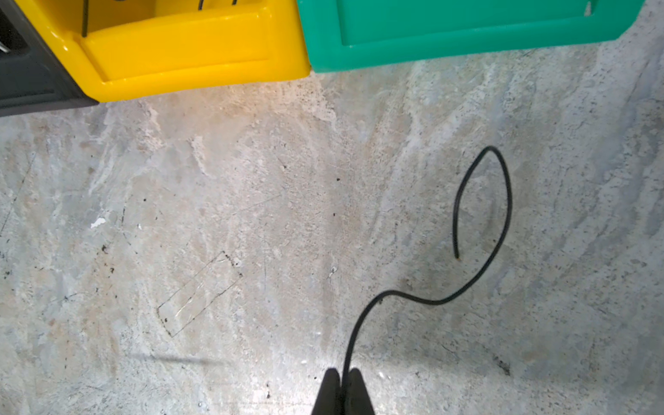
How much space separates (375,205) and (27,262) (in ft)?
0.76

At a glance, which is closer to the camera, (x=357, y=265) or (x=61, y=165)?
(x=357, y=265)

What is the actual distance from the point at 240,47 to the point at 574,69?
152 millimetres

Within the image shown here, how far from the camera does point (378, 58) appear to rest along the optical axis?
122 mm

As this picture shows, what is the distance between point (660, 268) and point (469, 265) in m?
0.07

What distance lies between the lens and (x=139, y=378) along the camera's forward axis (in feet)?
0.55

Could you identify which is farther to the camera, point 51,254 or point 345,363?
point 51,254

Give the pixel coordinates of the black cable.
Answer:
(474,279)

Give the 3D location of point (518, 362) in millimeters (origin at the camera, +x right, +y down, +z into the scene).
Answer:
(83, 65, 123)

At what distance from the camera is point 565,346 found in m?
0.12

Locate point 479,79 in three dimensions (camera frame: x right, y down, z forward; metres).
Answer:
(0.073, -0.059, 0.141)

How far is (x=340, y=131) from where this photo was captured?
0.509 ft

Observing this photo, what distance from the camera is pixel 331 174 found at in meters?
0.15

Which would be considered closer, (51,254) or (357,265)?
(357,265)

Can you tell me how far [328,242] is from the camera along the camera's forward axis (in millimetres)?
150

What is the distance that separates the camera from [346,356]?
0.14m

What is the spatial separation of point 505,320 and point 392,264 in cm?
5.5

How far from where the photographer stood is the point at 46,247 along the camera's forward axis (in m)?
0.19
